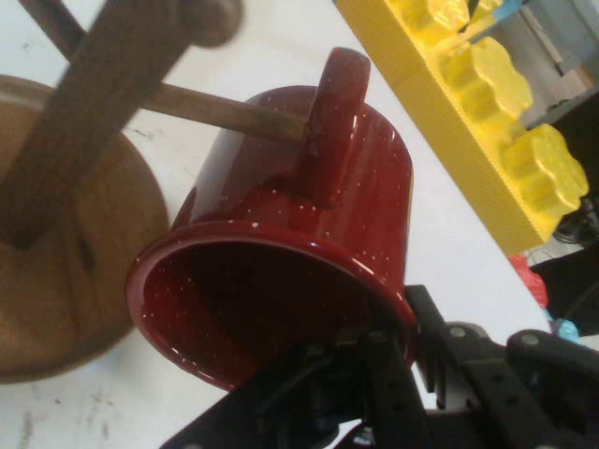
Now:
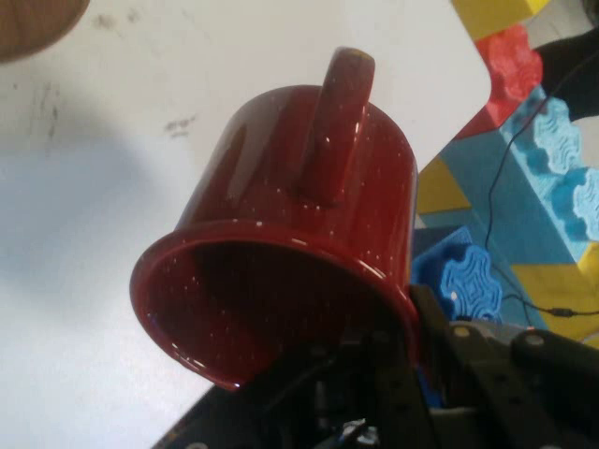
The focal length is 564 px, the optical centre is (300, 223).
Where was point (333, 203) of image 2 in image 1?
moved
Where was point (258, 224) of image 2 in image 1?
moved
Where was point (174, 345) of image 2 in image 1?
moved
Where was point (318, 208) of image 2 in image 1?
moved
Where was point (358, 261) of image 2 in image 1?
moved
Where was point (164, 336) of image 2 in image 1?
moved
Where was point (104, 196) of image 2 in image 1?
out of view
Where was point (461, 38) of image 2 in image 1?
[515, 282]
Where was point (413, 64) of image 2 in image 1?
[479, 314]
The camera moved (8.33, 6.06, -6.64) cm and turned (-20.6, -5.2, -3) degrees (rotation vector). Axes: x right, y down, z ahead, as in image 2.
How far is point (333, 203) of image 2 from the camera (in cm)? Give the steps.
Same point in image 1: it moved, so can't triangulate
Depth by eye ≈ 15.1 cm
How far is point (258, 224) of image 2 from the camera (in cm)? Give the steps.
Same point in image 1: it moved, so can't triangulate
Depth by eye ≈ 14.2 cm
